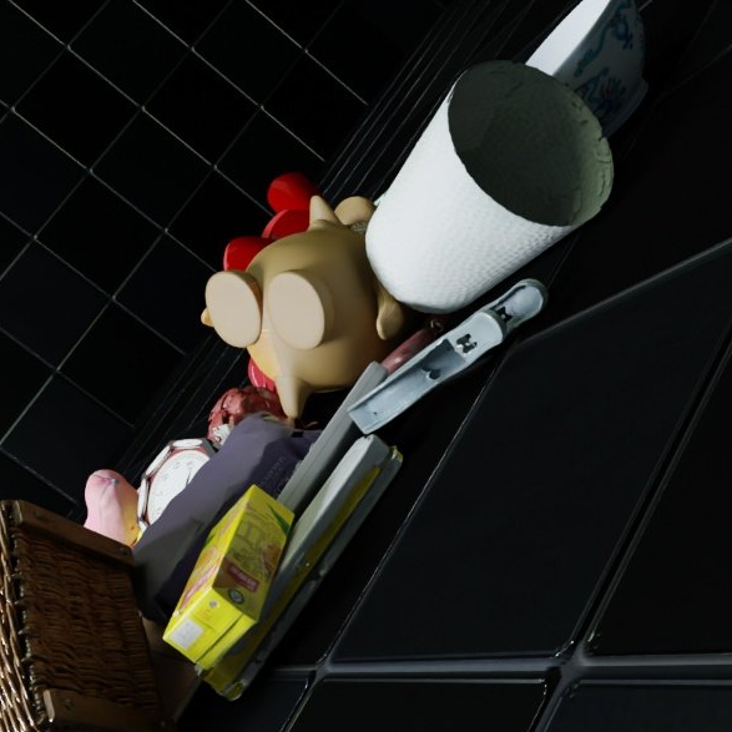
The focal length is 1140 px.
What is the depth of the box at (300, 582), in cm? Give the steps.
Edge pixels: (383, 443), (214, 690)
Real span ≈ 20.9 cm
Span in the image = √((383 - 214)² + (690 - 443)²) = 299 px
Depth = focal length × real span / span in the image = 1140 × 20.9 / 299 = 79.7 cm
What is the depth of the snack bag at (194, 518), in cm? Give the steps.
Edge pixels: (294, 427), (139, 607)
Real span ≈ 19.2 cm
Span in the image = √((294 - 139)² + (607 - 427)²) = 238 px
Depth = focal length × real span / span in the image = 1140 × 19.2 / 238 = 92.0 cm
